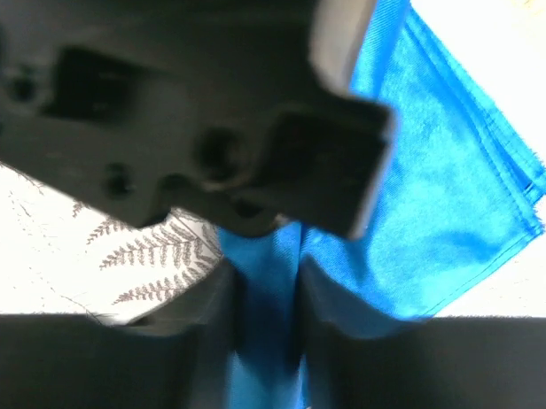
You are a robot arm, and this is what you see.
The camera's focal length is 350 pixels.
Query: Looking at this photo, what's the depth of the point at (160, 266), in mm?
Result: It's about 152 millimetres away.
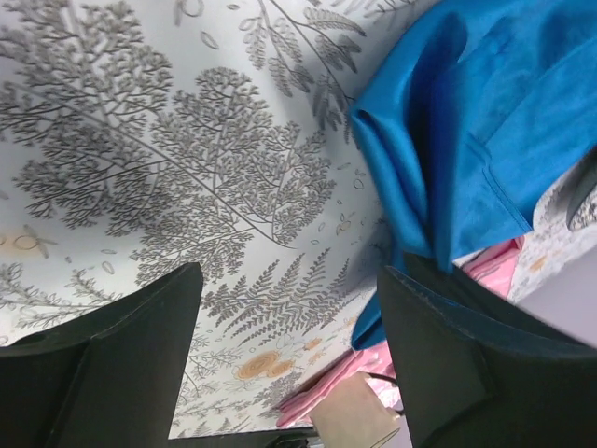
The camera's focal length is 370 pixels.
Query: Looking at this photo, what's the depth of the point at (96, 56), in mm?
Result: It's about 99 millimetres away.
